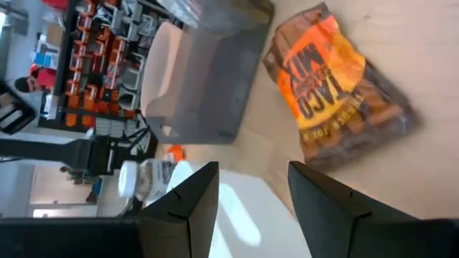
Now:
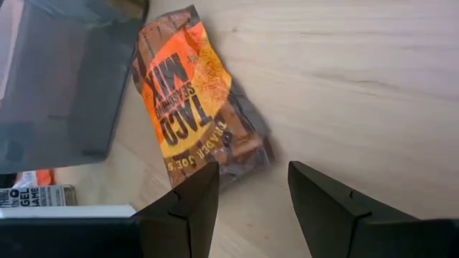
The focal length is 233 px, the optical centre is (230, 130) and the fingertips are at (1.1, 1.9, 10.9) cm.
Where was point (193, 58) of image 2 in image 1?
[327, 45]
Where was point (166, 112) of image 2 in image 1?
[303, 91]
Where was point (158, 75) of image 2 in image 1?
[295, 62]
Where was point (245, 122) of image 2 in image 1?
[382, 95]
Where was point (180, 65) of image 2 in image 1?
[316, 52]
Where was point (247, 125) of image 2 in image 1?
[384, 97]
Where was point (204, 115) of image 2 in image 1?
[341, 91]
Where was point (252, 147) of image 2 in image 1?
[391, 117]
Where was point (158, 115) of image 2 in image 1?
[296, 95]
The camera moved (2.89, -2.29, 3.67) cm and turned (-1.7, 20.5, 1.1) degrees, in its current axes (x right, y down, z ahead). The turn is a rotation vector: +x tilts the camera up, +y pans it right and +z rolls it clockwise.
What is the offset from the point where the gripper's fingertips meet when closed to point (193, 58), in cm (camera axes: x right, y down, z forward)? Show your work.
Same point in image 1: (327, 45)
Lens distortion: small
Without the rotation = (327, 45) rotated by (1.7, -20.5, -1.1) degrees = (238, 43)
Disparity in x = 238 - 193 = 45 px
Pixels from centre = 238 - 230 = 8 px
Depth = (focal length * move right - pixels from centre * move ahead) / disparity = (233 * 2.89 - 8 * 3.67) / 45 = (673.37 - 29.36) / 45 = 644.01 / 45 = 14.3 cm
Right of the camera = (x - centre x) * depth / focal length = (193 - 230) * 14.3 / 233 = -2.3 cm
Down from the camera = (y - centre y) * depth / focal length = (58 - 130) * 14.3 / 233 = -4.4 cm
From the fingertips = (right, down, depth) - fingertips = (-2.3, -4.4, 14.3) - (1.1, 1.9, 10.9) = (-3.4, -6.3, 3.4) cm
Between the fingers? no
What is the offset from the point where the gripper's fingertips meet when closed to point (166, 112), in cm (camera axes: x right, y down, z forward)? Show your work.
Same point in image 1: (303, 91)
Lens distortion: small
Without the rotation = (303, 91) rotated by (1.7, -20.5, -1.1) degrees = (217, 85)
Disparity in x = 217 - 166 = 51 px
Pixels from centre = 217 - 230 = -13 px
Depth = (focal length * move right - pixels from centre * move ahead) / disparity = (233 * 2.89 - (-13) * 3.67) / 51 = (673.37 - (-47.71)) / 51 = 721.08 / 51 = 14.1 cm
Right of the camera = (x - centre x) * depth / focal length = (166 - 230) * 14.1 / 233 = -3.9 cm
Down from the camera = (y - centre y) * depth / focal length = (112 - 130) * 14.1 / 233 = -1.1 cm
From the fingertips = (right, down, depth) - fingertips = (-3.9, -1.1, 14.1) - (1.1, 1.9, 10.9) = (-5.0, -3.0, 3.2) cm
Between the fingers? no
